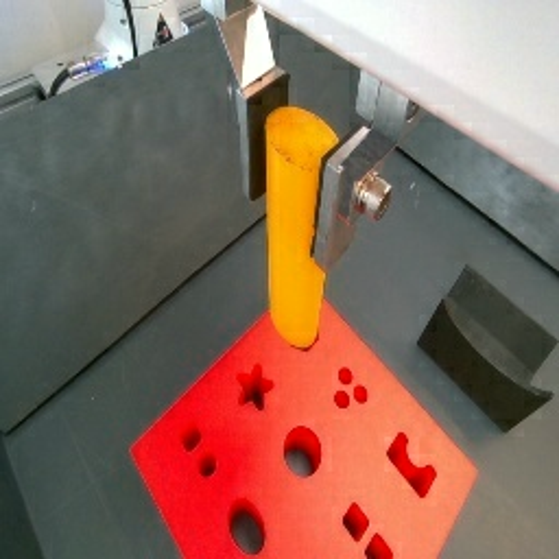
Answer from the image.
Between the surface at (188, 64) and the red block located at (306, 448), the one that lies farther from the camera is the surface at (188, 64).
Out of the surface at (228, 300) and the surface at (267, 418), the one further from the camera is the surface at (228, 300).
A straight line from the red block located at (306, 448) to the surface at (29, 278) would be 31.7cm long.
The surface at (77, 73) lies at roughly 62.1cm from the camera.
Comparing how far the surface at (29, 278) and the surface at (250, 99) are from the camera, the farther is the surface at (29, 278).
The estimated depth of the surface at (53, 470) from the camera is 34.1cm.
